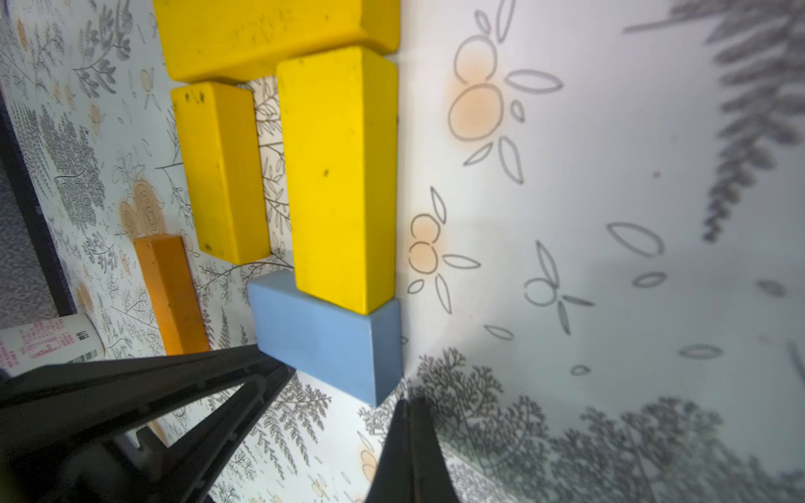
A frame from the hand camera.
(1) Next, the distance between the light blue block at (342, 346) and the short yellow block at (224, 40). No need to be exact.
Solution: 91 mm.
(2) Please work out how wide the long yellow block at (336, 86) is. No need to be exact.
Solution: 32 mm.
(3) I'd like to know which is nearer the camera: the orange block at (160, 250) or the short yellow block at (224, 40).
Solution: The short yellow block.
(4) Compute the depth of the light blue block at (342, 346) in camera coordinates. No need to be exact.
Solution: 85 mm.
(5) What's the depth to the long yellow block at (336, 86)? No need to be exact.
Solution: 66 mm.
